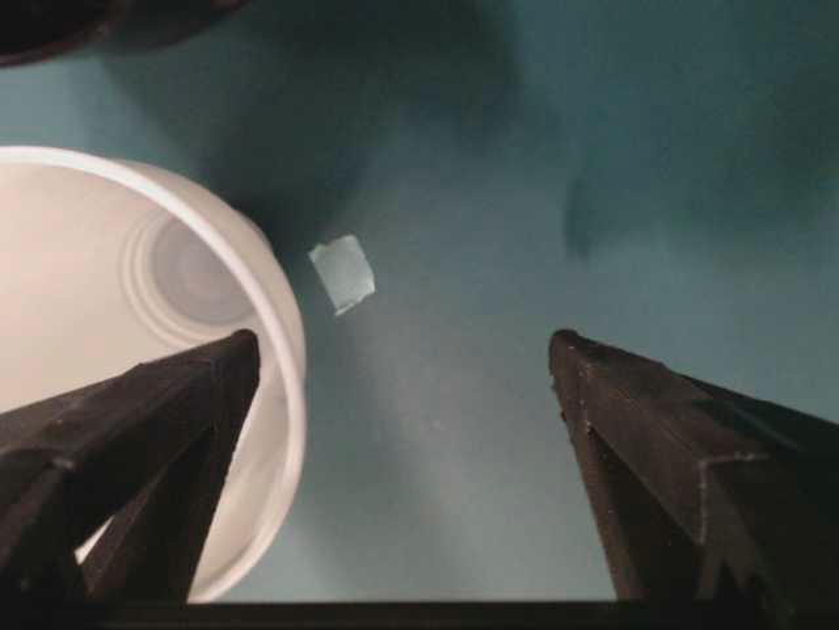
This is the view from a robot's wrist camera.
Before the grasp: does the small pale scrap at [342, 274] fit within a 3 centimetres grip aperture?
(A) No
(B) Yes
(B) Yes

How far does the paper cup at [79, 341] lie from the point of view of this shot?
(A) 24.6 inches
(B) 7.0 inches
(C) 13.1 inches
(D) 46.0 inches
(B) 7.0 inches

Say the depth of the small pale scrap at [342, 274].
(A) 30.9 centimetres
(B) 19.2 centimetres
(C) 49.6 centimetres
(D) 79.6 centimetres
(B) 19.2 centimetres

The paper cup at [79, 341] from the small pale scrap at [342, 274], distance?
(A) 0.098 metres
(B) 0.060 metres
(B) 0.060 metres

